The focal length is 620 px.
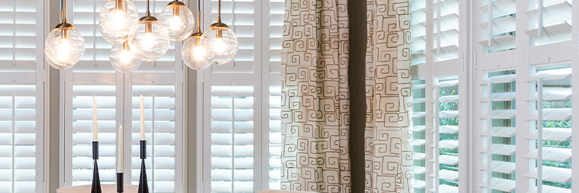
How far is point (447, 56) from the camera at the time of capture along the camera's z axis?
3003mm

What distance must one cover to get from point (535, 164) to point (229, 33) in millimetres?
1243

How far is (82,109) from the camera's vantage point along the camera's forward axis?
3.60m

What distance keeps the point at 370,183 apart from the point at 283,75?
31.1 inches

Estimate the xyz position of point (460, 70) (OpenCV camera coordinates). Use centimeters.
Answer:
(75, -11, 283)

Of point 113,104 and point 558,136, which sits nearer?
point 558,136

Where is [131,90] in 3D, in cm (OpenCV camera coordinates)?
(-94, -4, 365)

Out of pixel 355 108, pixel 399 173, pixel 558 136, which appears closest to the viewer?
pixel 558 136

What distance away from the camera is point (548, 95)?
7.57 ft

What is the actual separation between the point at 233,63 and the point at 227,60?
1.48 m

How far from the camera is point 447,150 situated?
3.00 metres

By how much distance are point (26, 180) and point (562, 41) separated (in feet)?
9.44

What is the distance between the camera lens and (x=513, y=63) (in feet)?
8.26

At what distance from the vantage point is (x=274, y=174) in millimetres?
3792

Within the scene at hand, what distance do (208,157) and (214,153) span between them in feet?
0.13

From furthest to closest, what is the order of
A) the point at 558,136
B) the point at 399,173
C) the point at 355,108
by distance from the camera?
the point at 355,108 → the point at 399,173 → the point at 558,136

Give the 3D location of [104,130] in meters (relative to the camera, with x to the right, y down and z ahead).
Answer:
(-1.09, 0.20, 3.60)

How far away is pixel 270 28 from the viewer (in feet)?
12.5

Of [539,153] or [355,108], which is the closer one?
[539,153]

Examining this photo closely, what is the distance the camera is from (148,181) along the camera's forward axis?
3654 mm

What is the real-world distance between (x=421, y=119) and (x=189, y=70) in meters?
1.39

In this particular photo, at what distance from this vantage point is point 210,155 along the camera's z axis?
3.72 m
